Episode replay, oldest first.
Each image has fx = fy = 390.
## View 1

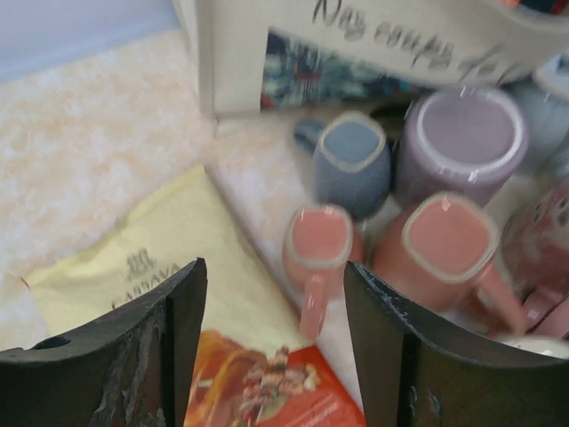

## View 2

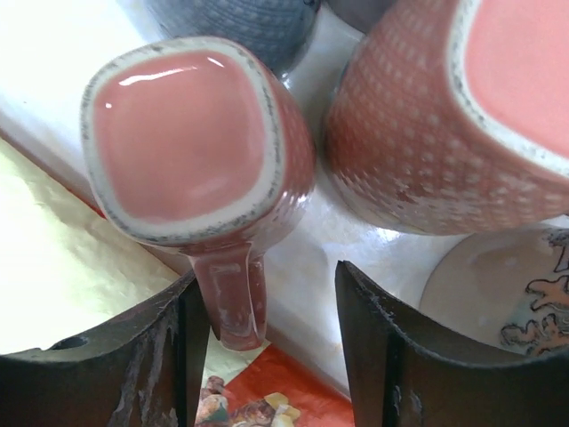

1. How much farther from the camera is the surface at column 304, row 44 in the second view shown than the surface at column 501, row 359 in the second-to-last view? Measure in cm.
10.1
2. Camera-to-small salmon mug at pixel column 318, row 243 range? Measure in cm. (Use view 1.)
25.4
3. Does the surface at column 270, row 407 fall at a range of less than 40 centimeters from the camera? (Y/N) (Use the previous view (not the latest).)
Y
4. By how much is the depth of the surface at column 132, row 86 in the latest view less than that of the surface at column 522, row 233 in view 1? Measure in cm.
20.0
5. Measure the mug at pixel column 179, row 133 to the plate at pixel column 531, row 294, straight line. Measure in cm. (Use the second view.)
10.7
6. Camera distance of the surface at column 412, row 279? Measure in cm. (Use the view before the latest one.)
24.0
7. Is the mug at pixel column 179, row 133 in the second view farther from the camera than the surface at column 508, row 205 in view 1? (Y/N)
N
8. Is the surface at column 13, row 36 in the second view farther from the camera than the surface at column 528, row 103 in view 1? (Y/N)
N
